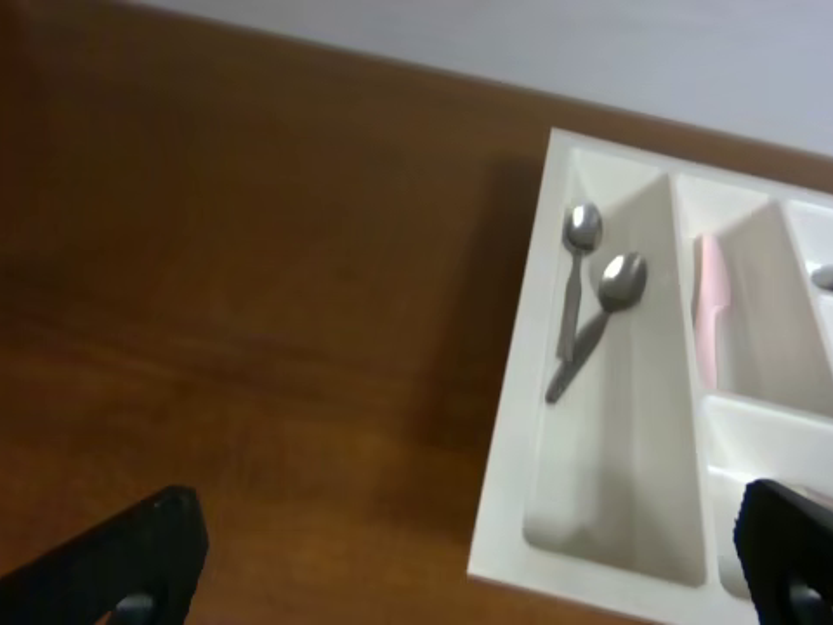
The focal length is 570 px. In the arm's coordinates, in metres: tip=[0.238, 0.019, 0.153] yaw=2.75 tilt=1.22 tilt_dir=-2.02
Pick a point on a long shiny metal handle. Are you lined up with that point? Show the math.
Long shiny metal handle: pixel (590, 332)
Where the gripper would land if lowered vertically: below the picture
Offset right in the picture ≈ 0.099 m
Offset up in the picture ≈ 0.195 m
Picture right, in the arm's axes = (cos(yaw), sin(yaw)) = (cos(2.75), sin(2.75)) = (-0.924, 0.382)
Picture up, in the arm's axes = (-sin(yaw), cos(yaw)) = (-0.382, -0.924)
Move = offset right × picture right + offset up × picture up = 0.099 × (-0.924, 0.382) + 0.195 × (-0.382, -0.924) = (-0.166, -0.142) m
New position = tip + move = (0.238, 0.019) + (-0.166, -0.142) = (0.072, -0.123) m
Distance to move = √((-0.166)² + (-0.142)²) = 0.218 m
Lined up (within 0.02 m)? 0.218 ≥ 0.02, so no
